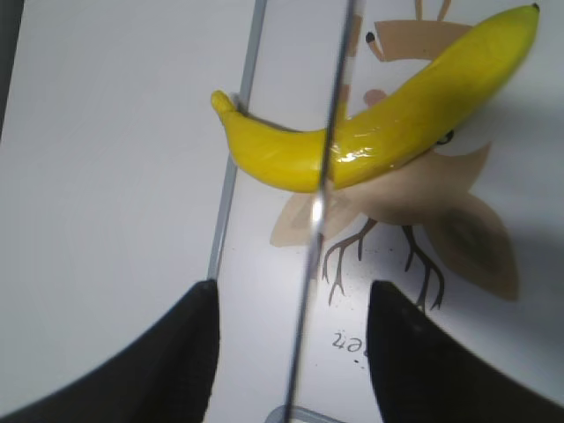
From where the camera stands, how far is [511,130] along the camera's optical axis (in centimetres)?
23.3

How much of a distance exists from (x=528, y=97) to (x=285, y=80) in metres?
0.137

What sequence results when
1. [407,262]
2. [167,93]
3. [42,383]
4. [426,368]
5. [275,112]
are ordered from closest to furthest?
[426,368], [407,262], [275,112], [167,93], [42,383]

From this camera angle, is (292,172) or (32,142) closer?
(292,172)

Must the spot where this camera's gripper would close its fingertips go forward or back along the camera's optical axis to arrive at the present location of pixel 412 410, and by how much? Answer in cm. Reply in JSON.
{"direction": "back", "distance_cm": 3.5}

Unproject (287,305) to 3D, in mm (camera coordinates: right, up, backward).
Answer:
(2, -66, -269)

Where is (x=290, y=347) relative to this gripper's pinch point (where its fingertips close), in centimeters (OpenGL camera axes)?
(0.1, -6.0, -14.8)

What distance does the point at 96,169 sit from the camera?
32.2 cm

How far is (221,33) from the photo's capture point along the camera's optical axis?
293mm

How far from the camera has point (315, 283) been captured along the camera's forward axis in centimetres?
26.4

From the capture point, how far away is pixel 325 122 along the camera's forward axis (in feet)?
0.875

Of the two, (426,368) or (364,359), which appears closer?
(426,368)

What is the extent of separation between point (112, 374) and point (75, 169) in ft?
0.952

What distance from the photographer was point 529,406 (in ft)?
0.214

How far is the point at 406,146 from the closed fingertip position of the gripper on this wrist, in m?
0.131

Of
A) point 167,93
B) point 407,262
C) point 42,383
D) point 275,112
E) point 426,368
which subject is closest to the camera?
point 426,368

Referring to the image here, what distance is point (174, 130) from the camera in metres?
0.302

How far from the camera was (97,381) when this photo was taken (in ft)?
0.234

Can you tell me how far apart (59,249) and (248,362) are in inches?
6.72

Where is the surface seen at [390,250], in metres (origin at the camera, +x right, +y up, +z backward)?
(0.061, -0.030, -0.250)

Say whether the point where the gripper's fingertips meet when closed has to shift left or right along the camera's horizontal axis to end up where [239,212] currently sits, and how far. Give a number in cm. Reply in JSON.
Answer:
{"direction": "left", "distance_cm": 3.2}

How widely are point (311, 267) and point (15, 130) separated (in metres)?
0.263

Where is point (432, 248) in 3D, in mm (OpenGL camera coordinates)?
(83, -28, -243)

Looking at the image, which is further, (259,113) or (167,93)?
(167,93)

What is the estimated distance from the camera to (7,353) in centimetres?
34.6

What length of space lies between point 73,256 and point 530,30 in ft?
1.077

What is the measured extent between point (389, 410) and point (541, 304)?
0.548 feet
